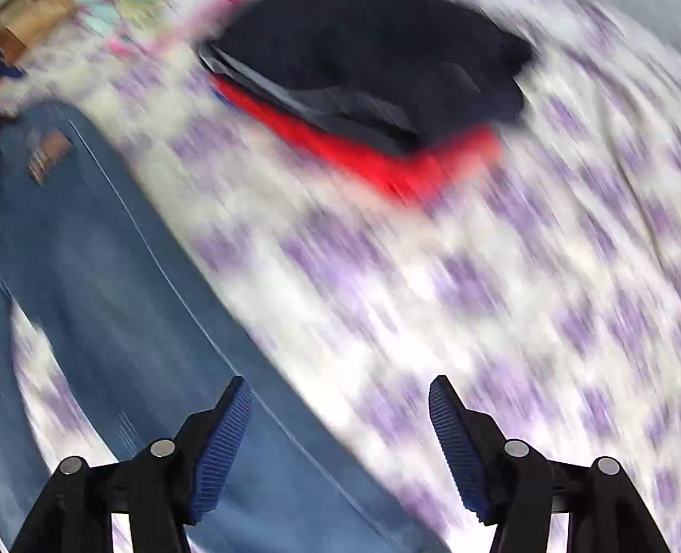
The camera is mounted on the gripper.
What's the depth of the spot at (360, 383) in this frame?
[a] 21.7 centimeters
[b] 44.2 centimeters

a

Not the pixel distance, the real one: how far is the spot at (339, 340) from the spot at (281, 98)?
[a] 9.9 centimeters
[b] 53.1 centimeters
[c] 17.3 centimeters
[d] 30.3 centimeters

c

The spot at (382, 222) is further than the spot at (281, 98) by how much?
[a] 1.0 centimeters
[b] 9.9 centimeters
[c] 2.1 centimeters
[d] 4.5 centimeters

d

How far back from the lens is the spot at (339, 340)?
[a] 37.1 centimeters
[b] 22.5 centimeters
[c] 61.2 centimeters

b

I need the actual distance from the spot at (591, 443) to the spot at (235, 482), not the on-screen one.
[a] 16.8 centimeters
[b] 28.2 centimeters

b

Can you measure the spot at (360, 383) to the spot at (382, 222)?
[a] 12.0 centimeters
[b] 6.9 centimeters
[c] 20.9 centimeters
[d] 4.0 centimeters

a

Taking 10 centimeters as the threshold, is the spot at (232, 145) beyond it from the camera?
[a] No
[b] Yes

b

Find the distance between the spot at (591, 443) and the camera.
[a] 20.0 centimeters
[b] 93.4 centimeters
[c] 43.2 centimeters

a

